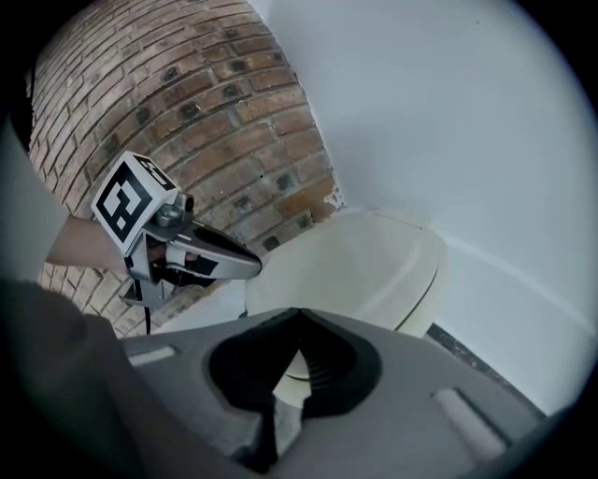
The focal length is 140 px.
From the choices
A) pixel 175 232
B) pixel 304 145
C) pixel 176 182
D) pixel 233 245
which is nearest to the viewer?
pixel 175 232

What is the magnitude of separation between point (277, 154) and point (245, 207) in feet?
0.467

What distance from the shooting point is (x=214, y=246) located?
0.140 m

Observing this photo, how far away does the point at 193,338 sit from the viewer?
0.164 ft

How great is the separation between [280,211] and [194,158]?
0.230 metres

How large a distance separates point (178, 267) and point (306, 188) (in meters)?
0.324

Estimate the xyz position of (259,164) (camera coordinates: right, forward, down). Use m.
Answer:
(-0.092, 0.287, -0.168)

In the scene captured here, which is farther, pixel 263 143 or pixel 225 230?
pixel 225 230

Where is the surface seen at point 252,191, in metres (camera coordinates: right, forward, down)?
(-0.109, 0.304, -0.110)

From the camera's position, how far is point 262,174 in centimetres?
29.9

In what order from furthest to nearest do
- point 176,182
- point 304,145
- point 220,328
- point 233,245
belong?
point 304,145 > point 176,182 > point 233,245 > point 220,328

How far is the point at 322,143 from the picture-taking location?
327 millimetres

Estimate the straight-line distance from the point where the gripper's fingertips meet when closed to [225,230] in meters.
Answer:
0.274

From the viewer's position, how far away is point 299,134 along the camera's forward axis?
295mm

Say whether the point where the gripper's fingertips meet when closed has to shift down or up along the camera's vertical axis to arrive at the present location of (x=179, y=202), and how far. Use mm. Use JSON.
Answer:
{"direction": "up", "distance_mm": 96}

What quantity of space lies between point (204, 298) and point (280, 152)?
1.446 ft

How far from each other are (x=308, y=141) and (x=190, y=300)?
0.540m

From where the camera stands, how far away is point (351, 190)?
35.8 cm

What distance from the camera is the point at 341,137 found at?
0.270 meters

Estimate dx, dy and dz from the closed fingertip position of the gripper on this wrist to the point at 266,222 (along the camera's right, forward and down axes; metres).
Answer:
(-0.078, 0.241, -0.096)

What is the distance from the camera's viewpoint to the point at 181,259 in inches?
4.81

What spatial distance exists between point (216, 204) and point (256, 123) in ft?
0.651

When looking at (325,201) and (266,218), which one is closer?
(266,218)

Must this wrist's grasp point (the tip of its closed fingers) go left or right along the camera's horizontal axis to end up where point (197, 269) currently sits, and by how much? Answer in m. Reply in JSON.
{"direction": "left", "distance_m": 0.103}

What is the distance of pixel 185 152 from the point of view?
0.694 feet

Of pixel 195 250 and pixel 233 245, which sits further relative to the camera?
pixel 233 245

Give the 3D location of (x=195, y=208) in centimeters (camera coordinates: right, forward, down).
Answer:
(-22.7, 26.2, -6.8)
